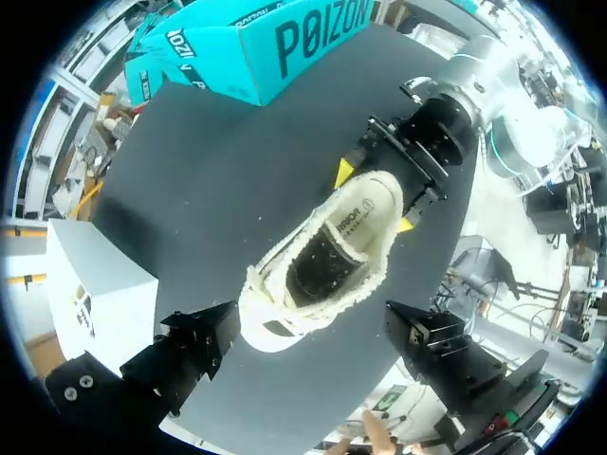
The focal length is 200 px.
In camera coordinates, the spot at (172, 115) has a depth of 25 cm.
In camera coordinates, the spot at (216, 224) has a depth of 25 cm.
The distance between the camera and the spot at (214, 301) comes out to 25 cm.
